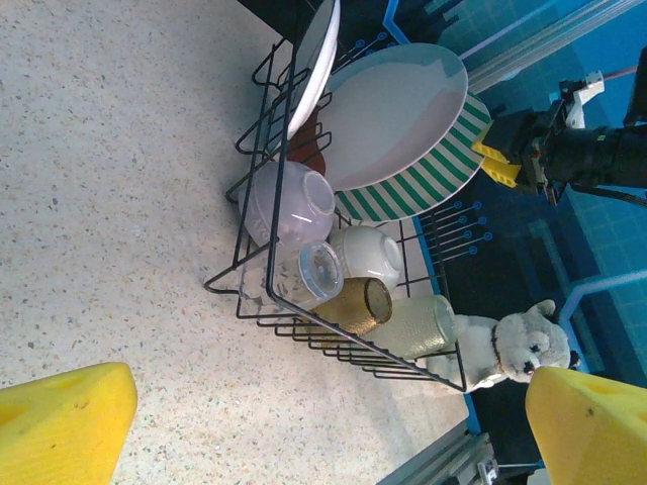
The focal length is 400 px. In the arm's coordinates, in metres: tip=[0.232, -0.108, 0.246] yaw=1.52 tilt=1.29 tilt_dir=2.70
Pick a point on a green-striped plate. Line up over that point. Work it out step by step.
Green-striped plate: pixel (423, 186)
Going straight down, the gripper lands: left of the image
Error right in the image ≈ 0.288 m
Error up in the image ≈ 0.326 m
Image right, in the arm's axes = (cos(yaw), sin(yaw)) = (cos(1.52), sin(1.52)) = (0.051, 0.999)
Image up, in the arm's axes = (-sin(yaw), cos(yaw)) = (-0.999, 0.051)
Move = error right · image right + error up · image up = 0.288 · (0.051, 0.999) + 0.326 · (-0.999, 0.051) = (-0.311, 0.304) m
Goal = tip + move = (0.232, -0.108) + (-0.311, 0.304) = (-0.079, 0.196) m
Distance to move = √((-0.311)² + 0.304²) = 0.435 m
Lined up before the move (within 0.02 m)? 0.435 ≥ 0.02, so no
